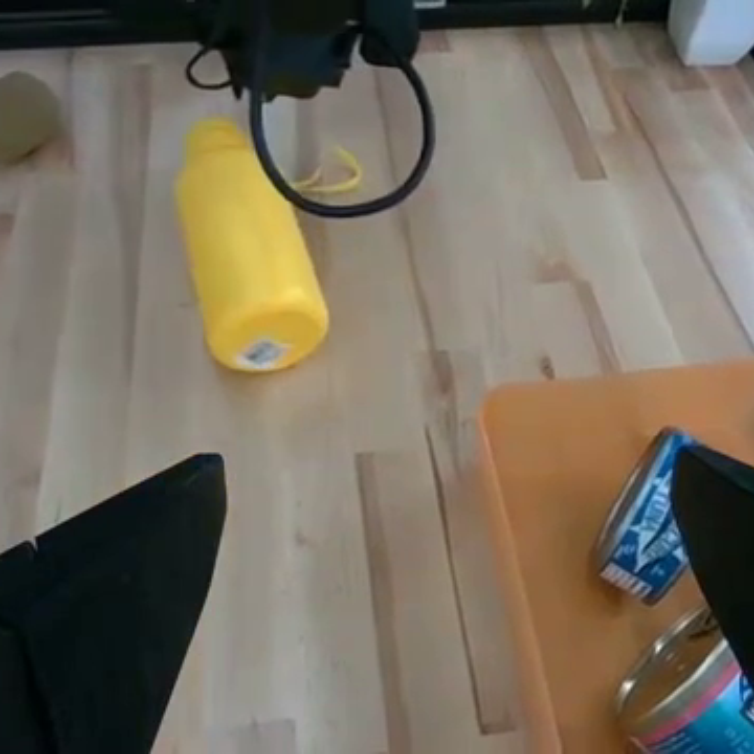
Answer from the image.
Would a rightward sideways sweep of the gripper, in the camera's view, be the direction that could clip the bottle at (252, 273)?
[A] no
[B] yes
-> [A]
Would a person facing the camera need to reach to their right to get the bottle at (252, 273)?
[A] no
[B] yes
-> [B]
